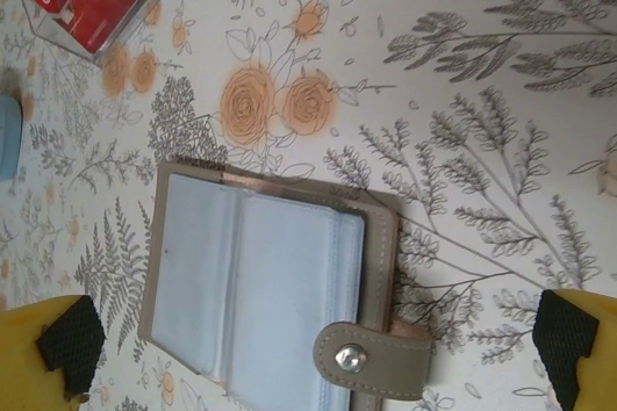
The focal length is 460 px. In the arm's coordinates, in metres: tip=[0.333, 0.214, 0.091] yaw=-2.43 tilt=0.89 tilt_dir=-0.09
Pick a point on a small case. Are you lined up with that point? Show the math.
Small case: at (270, 281)
Spot straight below the gripper: (468, 271)
Gap right in the picture ≈ -0.087 m
Gap up in the picture ≈ -0.009 m
Picture right, in the arm's axes = (cos(yaw), sin(yaw)) = (cos(-2.43), sin(-2.43)) = (-0.757, -0.653)
Picture up, in the arm's axes = (-sin(yaw), cos(yaw)) = (0.653, -0.757)
Move = gap right × picture right + gap up × picture up = -0.087 × (-0.757, -0.653) + (-0.009) × (0.653, -0.757) = (0.060, 0.064) m
Target = tip + move = (0.333, 0.214) + (0.060, 0.064) = (0.393, 0.278) m
Distance to move = √(0.060² + 0.064²) = 0.088 m
Lined up (within 0.02 m)? 0.088 ≥ 0.02, so no
